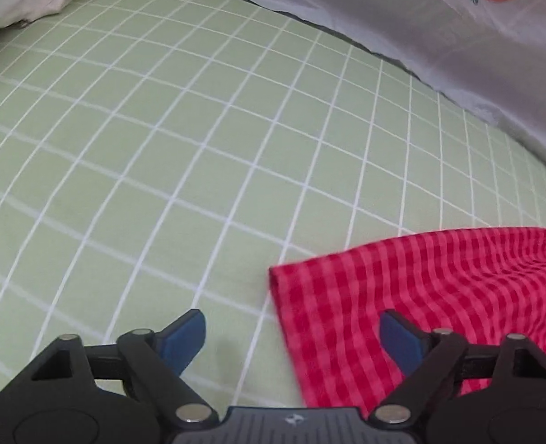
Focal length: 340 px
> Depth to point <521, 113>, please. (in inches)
Depth: 13.0 inches.
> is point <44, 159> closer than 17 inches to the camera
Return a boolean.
True
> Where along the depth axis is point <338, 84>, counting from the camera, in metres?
0.296 metres, roughly.
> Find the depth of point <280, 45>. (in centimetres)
That's 30.5 centimetres.
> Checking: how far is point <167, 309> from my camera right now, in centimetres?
It's 17.5 centimetres away.
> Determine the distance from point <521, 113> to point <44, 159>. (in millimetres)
About 506 millimetres, straight-line.
